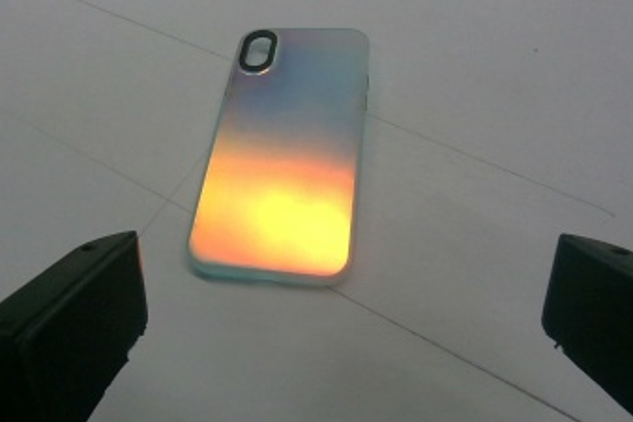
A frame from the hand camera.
For a two-finger grasp, how wide is the phone case?
8 centimeters.
Camera-to-phone case range?
19 centimeters.
